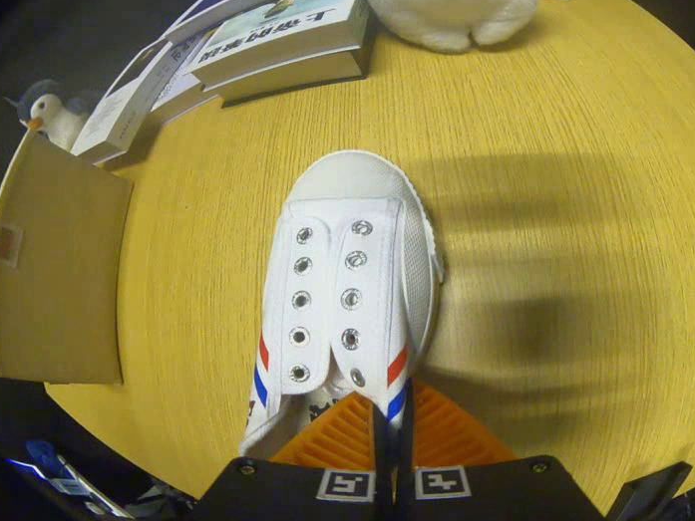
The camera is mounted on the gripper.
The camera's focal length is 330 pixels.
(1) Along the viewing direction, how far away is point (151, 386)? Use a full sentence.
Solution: Relative to the camera, point (151, 386) sits at a depth of 26.5 centimeters.
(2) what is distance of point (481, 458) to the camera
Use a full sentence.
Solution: Point (481, 458) sits 7.6 centimeters from the camera.
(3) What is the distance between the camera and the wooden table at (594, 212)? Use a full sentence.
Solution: The wooden table at (594, 212) sits 15.5 centimeters from the camera.
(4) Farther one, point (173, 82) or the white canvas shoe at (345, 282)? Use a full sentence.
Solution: Ranking point (173, 82) and the white canvas shoe at (345, 282) by depth, the farther comes out as point (173, 82).
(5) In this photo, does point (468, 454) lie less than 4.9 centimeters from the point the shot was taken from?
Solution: Nope
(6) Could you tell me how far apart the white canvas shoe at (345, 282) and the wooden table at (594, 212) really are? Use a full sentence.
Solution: A straight line from the white canvas shoe at (345, 282) to the wooden table at (594, 212) would be 15.6 centimeters long.
